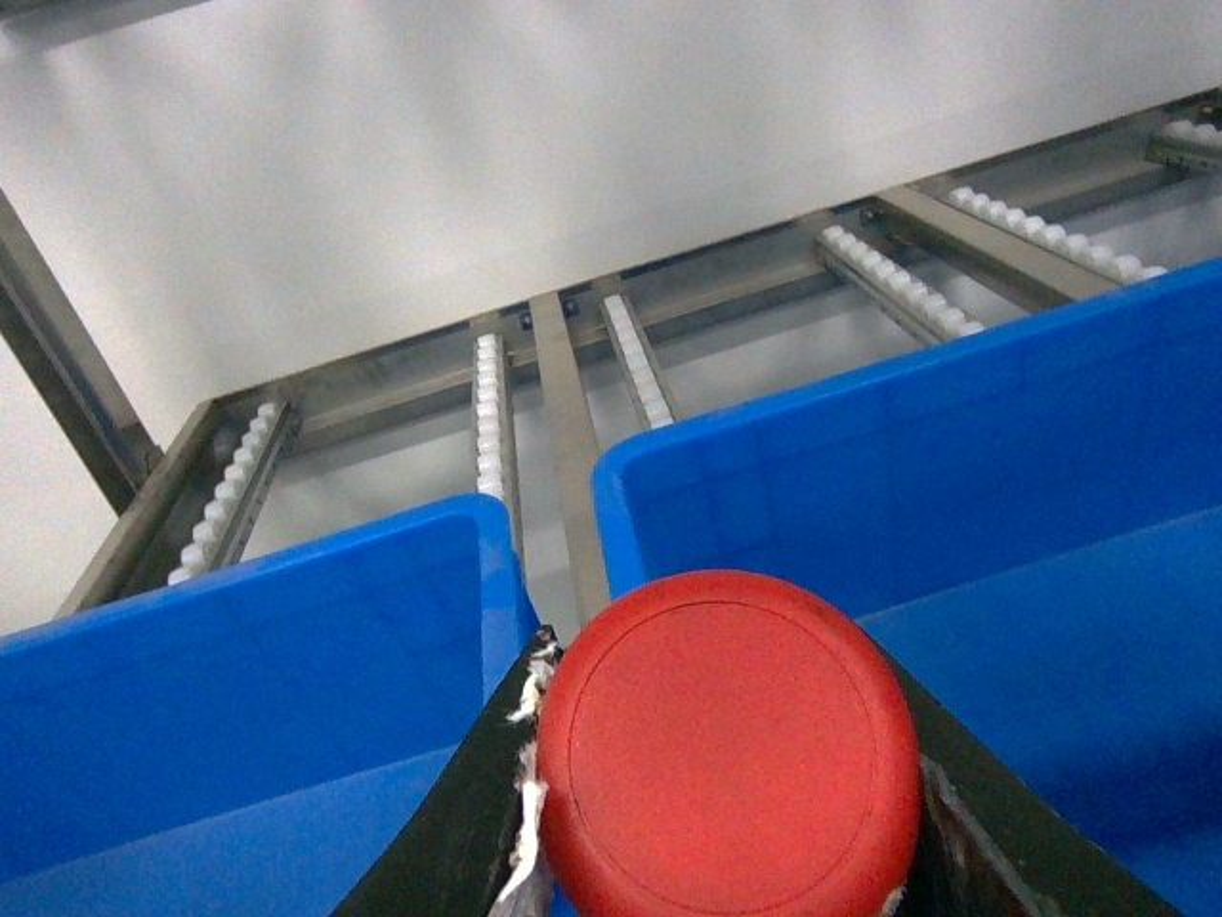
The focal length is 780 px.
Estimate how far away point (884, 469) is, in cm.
38.9
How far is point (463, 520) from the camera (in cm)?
36.2
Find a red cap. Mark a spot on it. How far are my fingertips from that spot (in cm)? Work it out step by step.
Where the fingertips would meet: pixel (693, 654), depth ≈ 10.0 cm
Red cap: pixel (728, 740), depth ≈ 7.0 cm
Ahead = object depth − fingertip depth = 7.0 − 10.0 = -3.0 cm
Right of the fingertips ≈ 0.0 cm
Down from the fingertips ≈ 0.1 cm
Total distance = √(ahead² + right² + down²) = √((-3.0)² + 0.0² + 0.1²) = 3.0 cm
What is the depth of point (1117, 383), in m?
0.384
